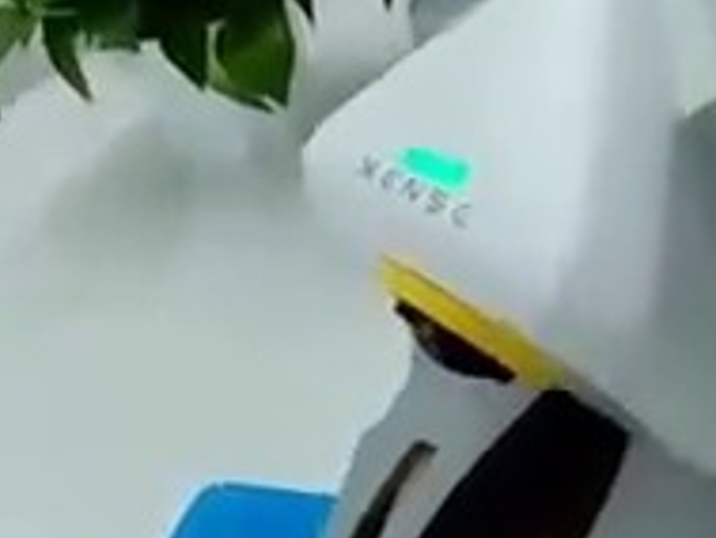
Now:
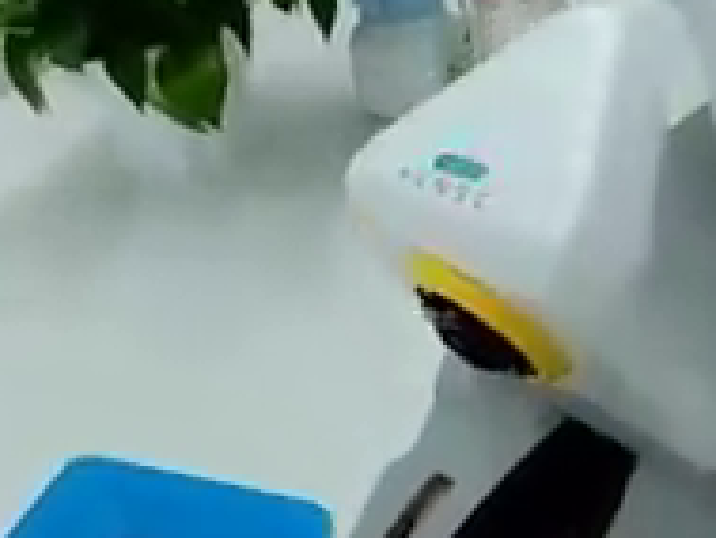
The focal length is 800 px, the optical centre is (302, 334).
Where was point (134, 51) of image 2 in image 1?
[193, 26]
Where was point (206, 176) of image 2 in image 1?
[267, 158]
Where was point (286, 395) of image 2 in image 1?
hidden
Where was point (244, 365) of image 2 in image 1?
[356, 359]
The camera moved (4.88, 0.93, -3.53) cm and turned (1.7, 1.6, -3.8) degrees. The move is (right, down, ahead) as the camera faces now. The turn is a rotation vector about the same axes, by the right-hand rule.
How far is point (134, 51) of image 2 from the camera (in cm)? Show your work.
Same point in image 1: (193, 26)
Lens distortion: too large to triangulate
Depth ≈ 58.7 cm
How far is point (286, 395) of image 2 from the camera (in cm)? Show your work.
Same point in image 1: hidden, so can't triangulate
Depth ≈ 42.9 cm
